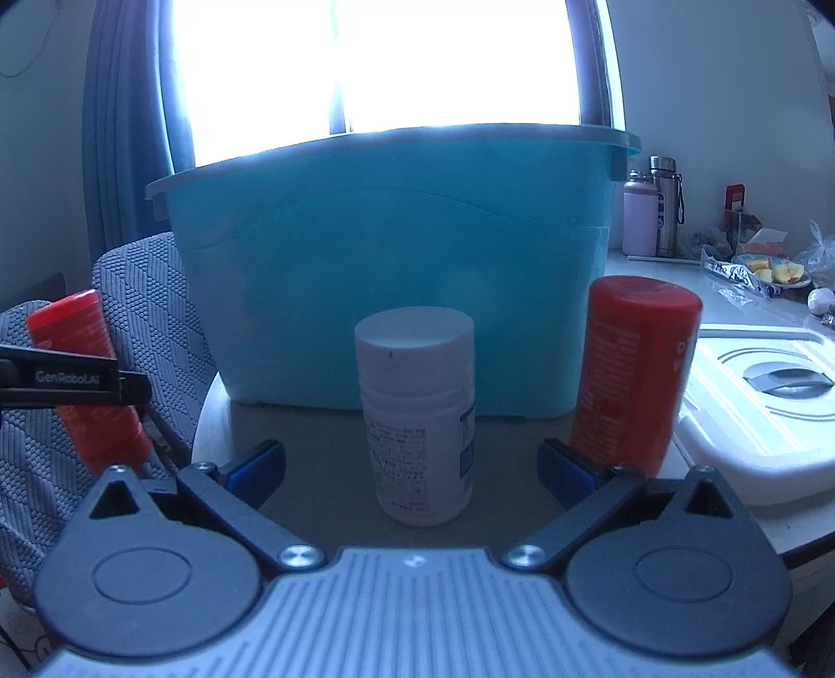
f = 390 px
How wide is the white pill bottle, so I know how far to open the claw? 1.7 inches.
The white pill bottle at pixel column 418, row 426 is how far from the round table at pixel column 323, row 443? 4.3 inches.
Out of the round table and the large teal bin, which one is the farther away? The round table.
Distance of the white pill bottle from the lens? 5.6 inches.
